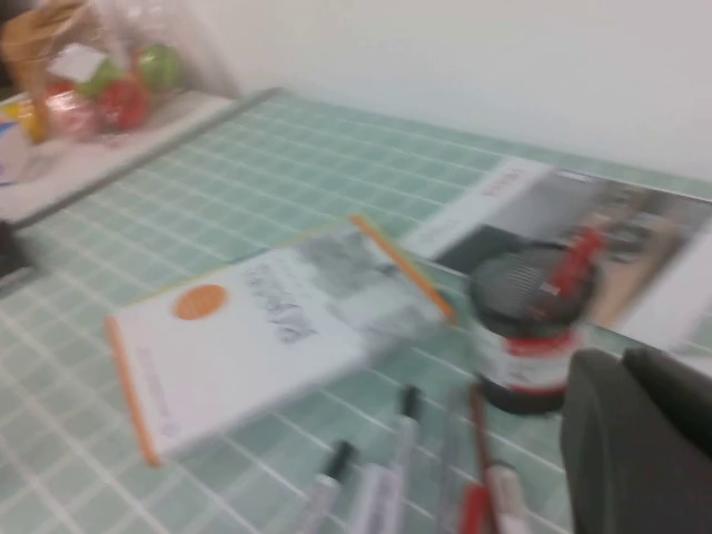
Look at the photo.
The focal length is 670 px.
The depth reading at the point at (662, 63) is 26.5 inches.
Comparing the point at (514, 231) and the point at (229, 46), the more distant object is the point at (229, 46).
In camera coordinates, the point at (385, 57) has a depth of 36.5 inches.
